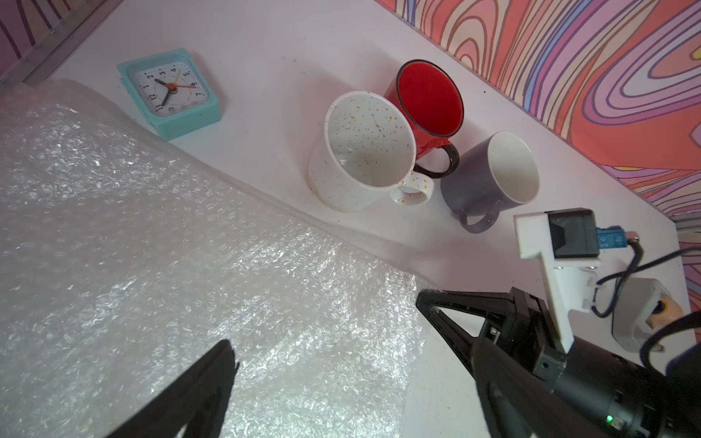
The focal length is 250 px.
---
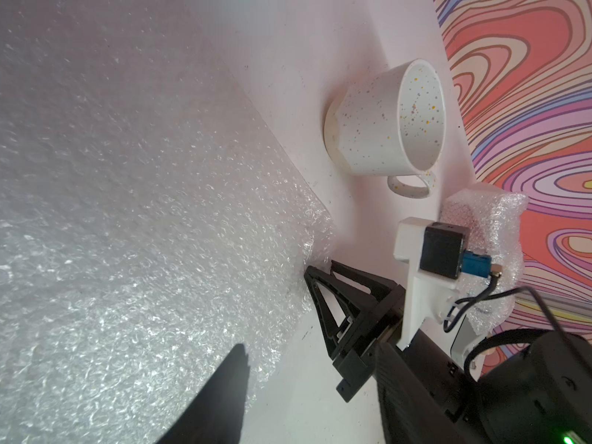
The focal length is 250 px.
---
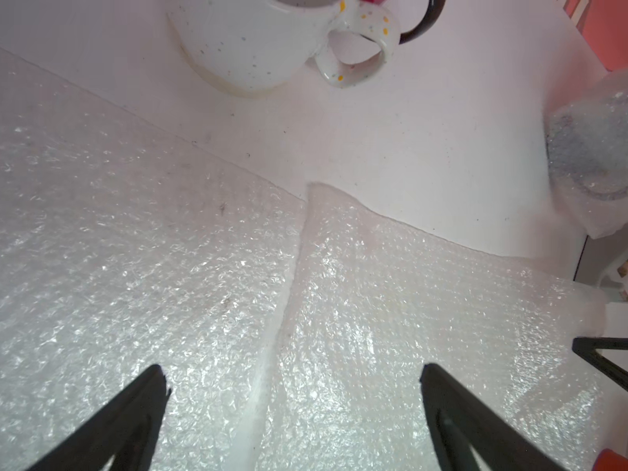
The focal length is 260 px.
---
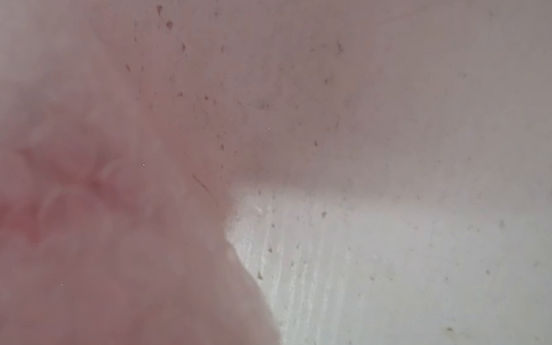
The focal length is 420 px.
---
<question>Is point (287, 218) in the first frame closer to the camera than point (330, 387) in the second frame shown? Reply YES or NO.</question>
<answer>YES</answer>
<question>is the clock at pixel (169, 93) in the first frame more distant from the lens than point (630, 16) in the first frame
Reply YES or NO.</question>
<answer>NO</answer>
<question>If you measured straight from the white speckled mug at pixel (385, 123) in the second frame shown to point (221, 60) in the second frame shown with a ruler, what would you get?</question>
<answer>About 135 millimeters</answer>
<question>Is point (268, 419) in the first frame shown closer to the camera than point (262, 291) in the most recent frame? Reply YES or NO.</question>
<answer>NO</answer>
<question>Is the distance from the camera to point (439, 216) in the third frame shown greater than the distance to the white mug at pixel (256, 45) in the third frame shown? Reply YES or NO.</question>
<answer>YES</answer>
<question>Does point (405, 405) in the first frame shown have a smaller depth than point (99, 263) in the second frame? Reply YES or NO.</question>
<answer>NO</answer>
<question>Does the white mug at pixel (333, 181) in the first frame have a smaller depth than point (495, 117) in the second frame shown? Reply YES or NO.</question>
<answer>YES</answer>
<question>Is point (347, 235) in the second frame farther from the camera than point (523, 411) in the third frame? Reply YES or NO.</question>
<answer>NO</answer>
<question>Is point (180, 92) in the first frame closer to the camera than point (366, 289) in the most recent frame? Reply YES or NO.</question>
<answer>NO</answer>
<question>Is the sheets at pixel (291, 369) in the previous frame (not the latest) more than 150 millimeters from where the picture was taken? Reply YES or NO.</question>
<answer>YES</answer>
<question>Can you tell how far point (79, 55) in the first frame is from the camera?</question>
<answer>About 226 millimeters</answer>
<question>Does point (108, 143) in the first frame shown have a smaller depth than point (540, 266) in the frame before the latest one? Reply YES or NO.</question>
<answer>YES</answer>
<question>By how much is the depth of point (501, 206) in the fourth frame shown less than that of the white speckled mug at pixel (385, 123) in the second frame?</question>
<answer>33 millimeters</answer>
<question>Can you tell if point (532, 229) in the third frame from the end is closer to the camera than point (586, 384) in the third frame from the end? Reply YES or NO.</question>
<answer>NO</answer>
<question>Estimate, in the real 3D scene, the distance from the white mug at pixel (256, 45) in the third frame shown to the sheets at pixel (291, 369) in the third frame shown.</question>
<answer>About 199 millimeters</answer>
